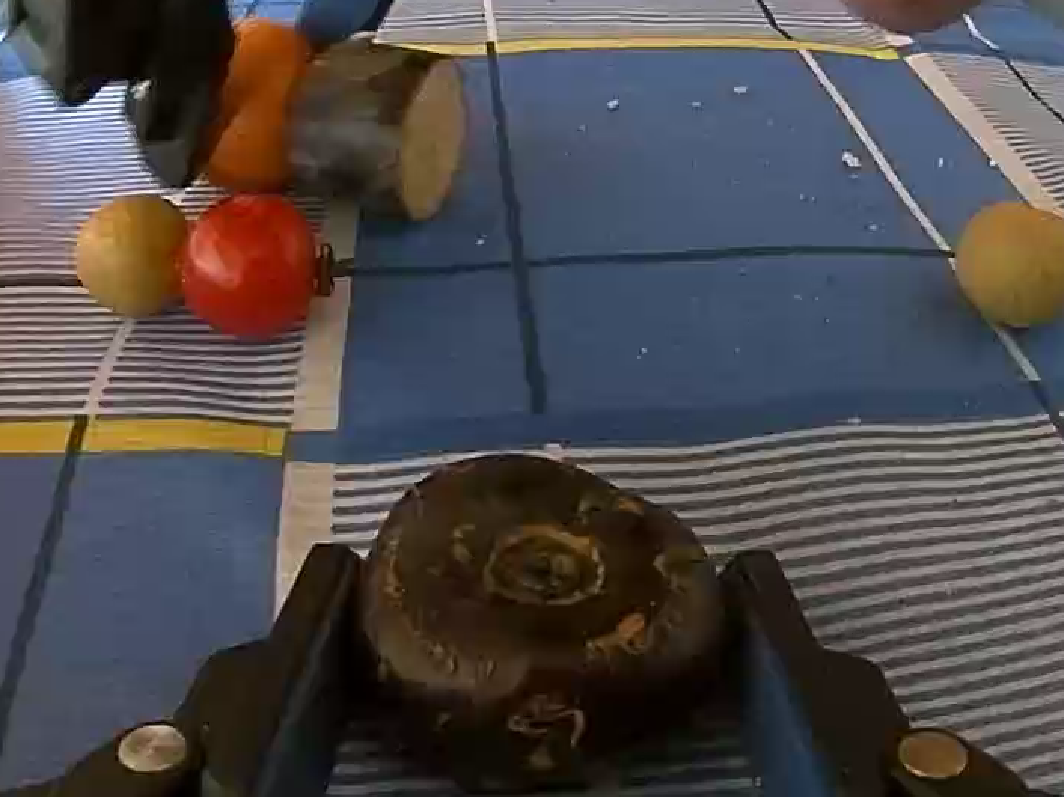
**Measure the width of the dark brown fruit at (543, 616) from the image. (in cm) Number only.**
3.9

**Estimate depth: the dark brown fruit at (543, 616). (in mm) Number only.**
95

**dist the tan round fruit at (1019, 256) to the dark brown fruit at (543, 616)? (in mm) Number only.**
119

